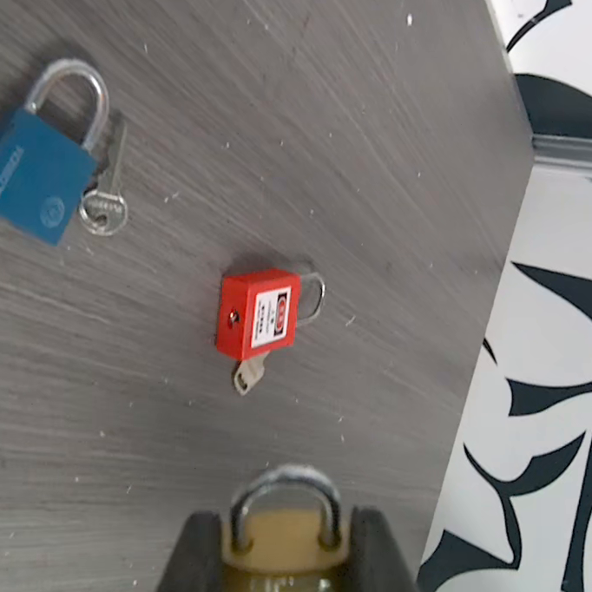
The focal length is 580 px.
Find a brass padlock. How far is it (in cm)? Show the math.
Position in the image: (285, 549)
Endpoints: (223, 559), (346, 559)
Apparent span = 346 - 223 = 123 px
True span: about 1.7 cm
Depth = focal length * true span / apparent span = 580 * 1.7 / 123 = 8.0 cm
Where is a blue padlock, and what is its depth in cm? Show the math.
Position in the image: (36, 168)
Endpoints: (6, 121), (95, 168)
Apparent span = sqrt((95 - 6)^2 + (168 - 121)^2) = 101 px
True span: about 3.5 cm
Depth = focal length * true span / apparent span = 580 * 3.5 / 101 = 20.1 cm
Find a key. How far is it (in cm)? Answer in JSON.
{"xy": [99, 205], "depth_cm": 23.7}
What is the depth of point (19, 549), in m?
0.238
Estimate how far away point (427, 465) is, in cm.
61.5
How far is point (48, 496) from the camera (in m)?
0.245
